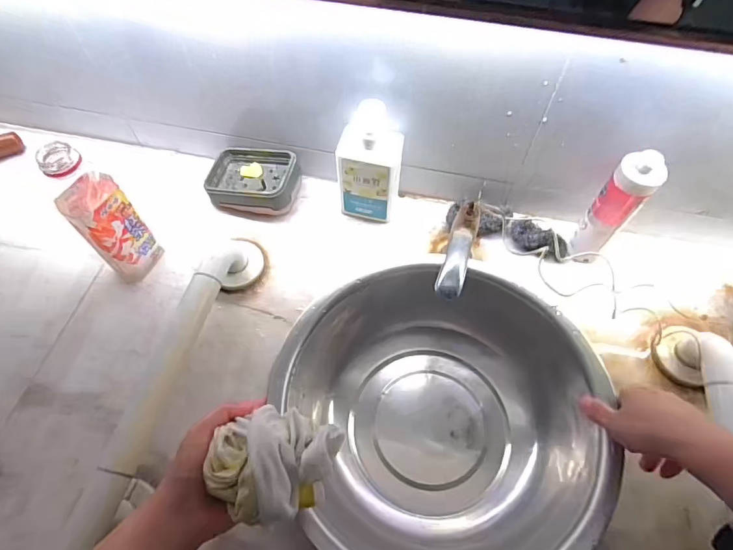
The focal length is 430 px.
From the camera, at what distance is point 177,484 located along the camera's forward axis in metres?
0.34

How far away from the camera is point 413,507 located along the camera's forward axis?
0.52 m

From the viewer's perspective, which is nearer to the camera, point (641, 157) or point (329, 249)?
point (641, 157)

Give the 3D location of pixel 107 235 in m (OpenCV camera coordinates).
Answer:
(-0.305, -0.046, 0.512)

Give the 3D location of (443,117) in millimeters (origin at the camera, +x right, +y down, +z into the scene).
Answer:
(99, -202, 558)

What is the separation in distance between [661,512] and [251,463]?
45.1 centimetres

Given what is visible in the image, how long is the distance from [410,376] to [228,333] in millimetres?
251

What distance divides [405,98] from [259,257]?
0.29 metres

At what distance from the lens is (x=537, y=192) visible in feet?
2.00

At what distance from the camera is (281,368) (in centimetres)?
48.9

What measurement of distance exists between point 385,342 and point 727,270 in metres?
0.48

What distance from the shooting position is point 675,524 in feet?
1.54

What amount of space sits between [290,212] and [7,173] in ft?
1.53

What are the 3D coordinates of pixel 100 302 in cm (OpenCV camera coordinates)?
(-35.4, 3.7, 57.9)

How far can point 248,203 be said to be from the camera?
2.106 ft

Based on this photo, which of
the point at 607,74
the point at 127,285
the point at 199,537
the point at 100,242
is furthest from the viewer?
the point at 127,285

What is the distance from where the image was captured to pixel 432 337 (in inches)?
24.06

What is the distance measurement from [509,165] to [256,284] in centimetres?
38.1

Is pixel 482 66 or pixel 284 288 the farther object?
pixel 284 288

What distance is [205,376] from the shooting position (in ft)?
1.71

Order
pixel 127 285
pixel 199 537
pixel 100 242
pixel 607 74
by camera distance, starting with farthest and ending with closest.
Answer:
pixel 127 285, pixel 100 242, pixel 607 74, pixel 199 537

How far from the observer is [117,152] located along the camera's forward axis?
0.69m

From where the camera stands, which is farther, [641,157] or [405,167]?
[405,167]
